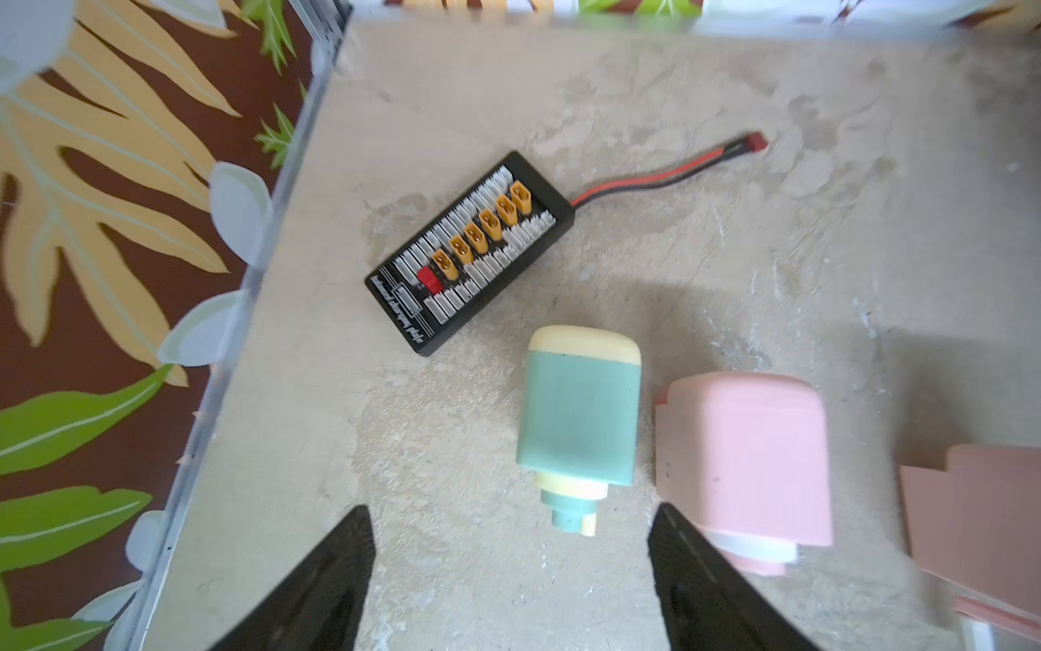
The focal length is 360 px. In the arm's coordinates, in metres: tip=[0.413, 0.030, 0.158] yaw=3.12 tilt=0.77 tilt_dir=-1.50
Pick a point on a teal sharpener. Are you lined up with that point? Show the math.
Teal sharpener: at (576, 444)
Spot straight below the gripper: (531, 488)
Gap right in the image ≈ 0.021 m
Gap up in the image ≈ 0.018 m
Image right, in the arm's axes = (cos(yaw), sin(yaw)) = (cos(3.12), sin(3.12)) = (-1.000, 0.022)
Image up, in the arm's axes = (-sin(yaw), cos(yaw)) = (-0.022, -1.000)
Move = gap right * image right + gap up * image up = 0.021 * (-1.000, 0.022) + 0.018 * (-0.022, -1.000) = (-0.021, -0.018) m
Target = tip + move = (0.413, 0.030) + (-0.021, -0.018) = (0.392, 0.012) m
Length of the move = sqrt((-0.021)^2 + (-0.018)^2) = 0.028 m
Lined up (within 0.02 m)? 0.028 >= 0.02, so no
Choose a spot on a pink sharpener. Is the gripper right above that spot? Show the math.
Pink sharpener: at (739, 426)
Spot straight below the gripper: (531, 488)
Gap right in the image ≈ 0.089 m
Gap up in the image ≈ 0.026 m
Image right, in the arm's axes = (cos(yaw), sin(yaw)) = (cos(3.12), sin(3.12)) = (-1.000, 0.022)
Image up, in the arm's axes = (-sin(yaw), cos(yaw)) = (-0.022, -1.000)
Move = gap right * image right + gap up * image up = 0.089 * (-1.000, 0.022) + 0.026 * (-0.022, -1.000) = (-0.090, -0.024) m
Target = tip + move = (0.413, 0.030) + (-0.090, -0.024) = (0.323, 0.006) m
Length of the move = sqrt((-0.090)^2 + (-0.024)^2) = 0.093 m
Lined up (within 0.02 m)? 0.093 >= 0.02, so no
